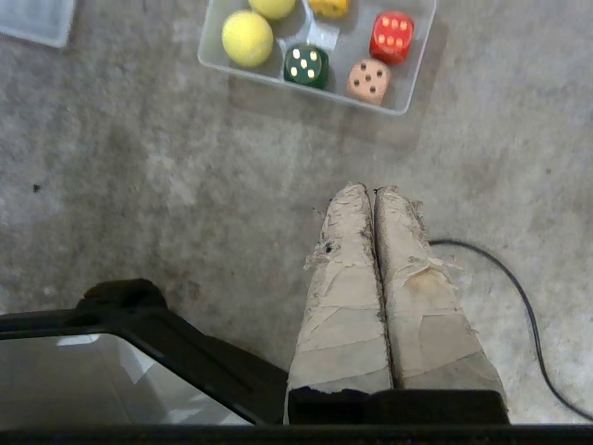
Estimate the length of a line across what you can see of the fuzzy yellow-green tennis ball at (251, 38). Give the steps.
Physical span ≈ 6.2 cm
Edges: (222, 38), (272, 38)
Apparent span = 272 - 222 = 50 px
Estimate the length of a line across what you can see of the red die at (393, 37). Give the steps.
Physical span ≈ 4.9 cm
Edges: (372, 31), (410, 43)
Apparent span = sqrt((410 - 372)^2 + (43 - 31)^2) = 40 px
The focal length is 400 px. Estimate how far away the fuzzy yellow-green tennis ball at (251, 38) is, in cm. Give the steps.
Depth = focal length * physical span / apparent span = 400 * 6.2 / 50 = 49.6 cm
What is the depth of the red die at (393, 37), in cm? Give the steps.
Depth = focal length * physical span / apparent span = 400 * 4.9 / 40 = 49.0 cm
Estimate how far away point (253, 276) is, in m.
0.58
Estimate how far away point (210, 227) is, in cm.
57.4
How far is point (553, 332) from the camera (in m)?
0.56
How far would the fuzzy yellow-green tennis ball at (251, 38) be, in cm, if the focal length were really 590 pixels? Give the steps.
Depth = focal length * physical span / apparent span = 590 * 6.2 / 50 = 73.2 cm
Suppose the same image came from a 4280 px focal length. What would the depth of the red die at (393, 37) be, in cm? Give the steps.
Depth = focal length * physical span / apparent span = 4280 * 4.9 / 40 = 524.3 cm
